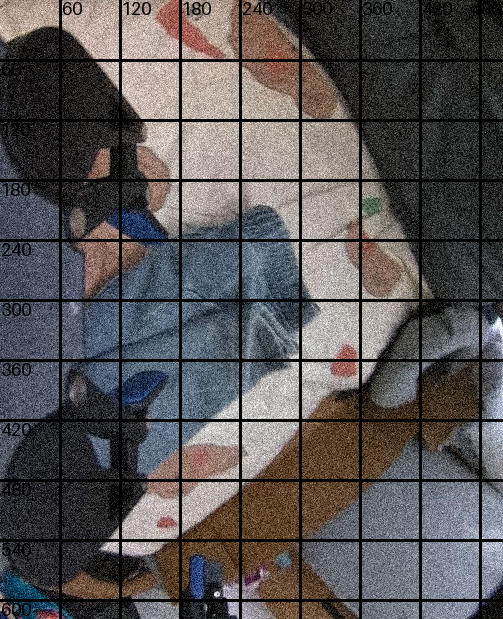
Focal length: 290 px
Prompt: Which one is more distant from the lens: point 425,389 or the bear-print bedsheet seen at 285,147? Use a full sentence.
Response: Between the bear-print bedsheet seen at 285,147 and point 425,389, the one that lies farther from the camera is point 425,389.

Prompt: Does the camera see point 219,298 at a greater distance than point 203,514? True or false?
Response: false

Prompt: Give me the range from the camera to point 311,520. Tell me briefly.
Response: From the lens, point 311,520 is about 49.3 cm away.

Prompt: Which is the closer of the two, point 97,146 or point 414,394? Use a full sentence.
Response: Of point 97,146 and point 414,394, the camera is closer to point 97,146.

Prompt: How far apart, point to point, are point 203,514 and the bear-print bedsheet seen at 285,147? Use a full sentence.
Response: Between point 203,514 and the bear-print bedsheet seen at 285,147, the distance is 77.3 cm.

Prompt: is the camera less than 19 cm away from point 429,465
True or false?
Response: false

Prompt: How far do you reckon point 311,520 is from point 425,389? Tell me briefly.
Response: As the crow flies, point 311,520 to point 425,389 is 41.1 cm.

